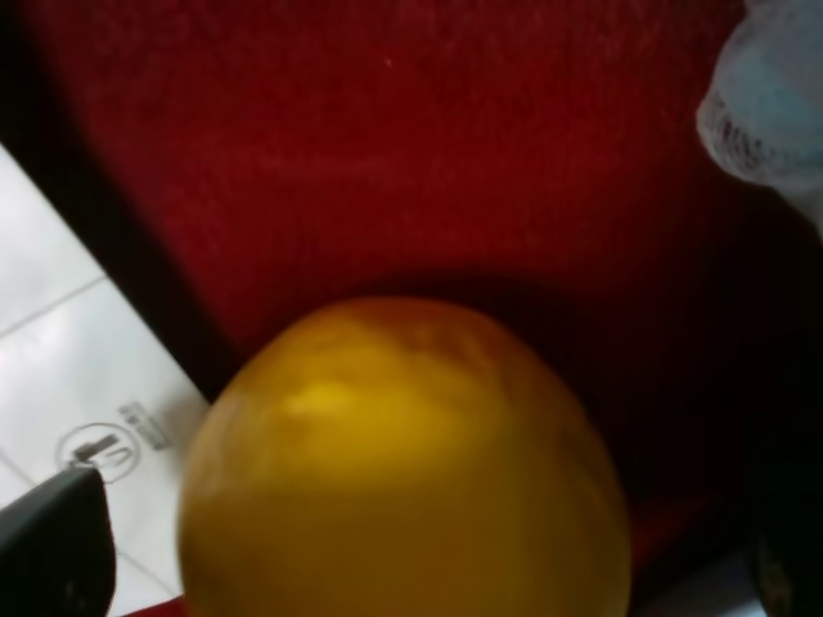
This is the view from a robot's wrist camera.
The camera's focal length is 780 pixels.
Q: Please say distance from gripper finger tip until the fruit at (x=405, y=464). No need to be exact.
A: Roughly 1 inch.
